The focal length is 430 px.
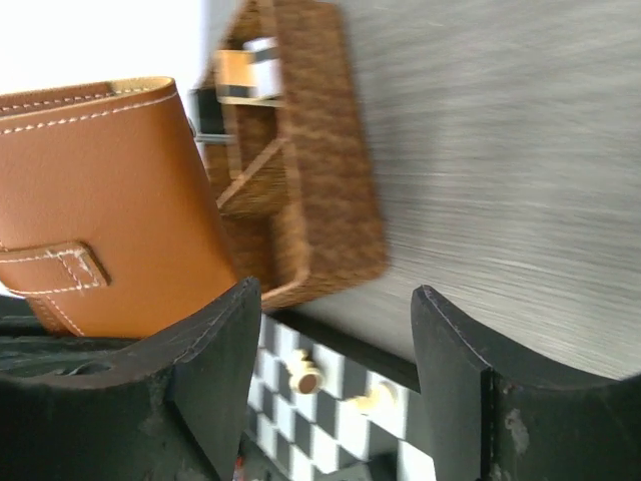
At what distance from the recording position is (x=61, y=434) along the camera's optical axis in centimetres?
5.1

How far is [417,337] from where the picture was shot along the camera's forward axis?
13.4 centimetres

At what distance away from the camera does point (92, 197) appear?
0.15 metres

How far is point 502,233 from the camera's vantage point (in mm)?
258

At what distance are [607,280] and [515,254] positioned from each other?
5.3 cm

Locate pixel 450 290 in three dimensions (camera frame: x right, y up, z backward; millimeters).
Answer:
(89, -34, -293)

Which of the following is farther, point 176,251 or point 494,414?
point 176,251

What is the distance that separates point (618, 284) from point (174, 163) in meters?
0.21

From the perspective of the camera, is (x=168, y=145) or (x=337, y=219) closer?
(x=168, y=145)

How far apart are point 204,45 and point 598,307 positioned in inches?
27.64

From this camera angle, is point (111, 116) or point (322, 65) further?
point (322, 65)

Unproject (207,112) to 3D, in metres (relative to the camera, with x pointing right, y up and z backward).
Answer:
(-0.123, 0.141, -0.484)

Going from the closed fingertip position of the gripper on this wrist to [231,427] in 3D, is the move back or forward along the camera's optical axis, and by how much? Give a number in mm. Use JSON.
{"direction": "back", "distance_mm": 38}

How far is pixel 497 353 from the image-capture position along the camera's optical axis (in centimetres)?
8.3

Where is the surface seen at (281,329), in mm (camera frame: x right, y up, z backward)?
(-37, -86, -423)

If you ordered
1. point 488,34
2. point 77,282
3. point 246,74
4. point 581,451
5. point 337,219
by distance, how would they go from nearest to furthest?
point 581,451, point 77,282, point 488,34, point 337,219, point 246,74

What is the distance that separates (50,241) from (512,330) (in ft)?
0.78

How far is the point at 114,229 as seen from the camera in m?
0.16

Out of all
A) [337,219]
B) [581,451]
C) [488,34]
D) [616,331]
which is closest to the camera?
[581,451]

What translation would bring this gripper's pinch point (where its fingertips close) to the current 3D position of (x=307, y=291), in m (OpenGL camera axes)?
(-0.015, -0.023, -0.198)

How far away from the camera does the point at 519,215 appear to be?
24.8cm

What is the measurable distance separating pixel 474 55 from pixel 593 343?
7.35 inches

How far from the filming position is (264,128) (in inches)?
17.05

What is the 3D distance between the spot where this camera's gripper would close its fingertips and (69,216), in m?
0.09

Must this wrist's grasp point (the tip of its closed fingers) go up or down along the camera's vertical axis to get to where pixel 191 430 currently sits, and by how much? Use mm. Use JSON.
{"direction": "down", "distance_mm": 18}

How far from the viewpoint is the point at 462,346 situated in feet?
0.29

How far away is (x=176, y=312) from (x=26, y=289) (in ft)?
0.17
